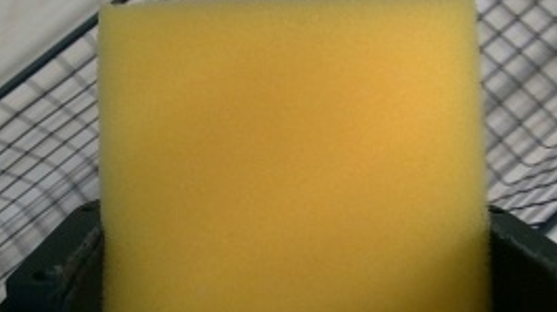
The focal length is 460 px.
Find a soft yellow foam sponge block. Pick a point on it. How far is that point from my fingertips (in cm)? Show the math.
Where the fingertips would meet: pixel (283, 223), depth: about 11.4 cm
Soft yellow foam sponge block: pixel (292, 185), depth: about 7.2 cm
Ahead = object depth - fingertip depth = 7.2 - 11.4 = -4.2 cm
Right of the fingertips: about -0.2 cm
Down from the fingertips: about -0.9 cm
Straight-line distance = sqrt(ahead^2 + right^2 + down^2) = sqrt((-4.2)^2 + (-0.2)^2 + (-0.9)^2) = 4.3 cm
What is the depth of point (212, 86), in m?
0.073
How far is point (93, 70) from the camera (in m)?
0.230
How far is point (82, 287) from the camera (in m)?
0.067
